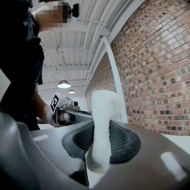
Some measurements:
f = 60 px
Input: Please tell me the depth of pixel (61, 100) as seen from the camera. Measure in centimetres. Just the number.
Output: 17.6
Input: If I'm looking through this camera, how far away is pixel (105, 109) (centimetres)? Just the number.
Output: 10.0
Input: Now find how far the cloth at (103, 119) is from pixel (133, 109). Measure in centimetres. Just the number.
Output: 84.7
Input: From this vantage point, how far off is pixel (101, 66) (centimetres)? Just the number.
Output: 163.5
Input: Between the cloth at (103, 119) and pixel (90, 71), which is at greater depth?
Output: pixel (90, 71)
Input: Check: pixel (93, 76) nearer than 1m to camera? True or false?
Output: false
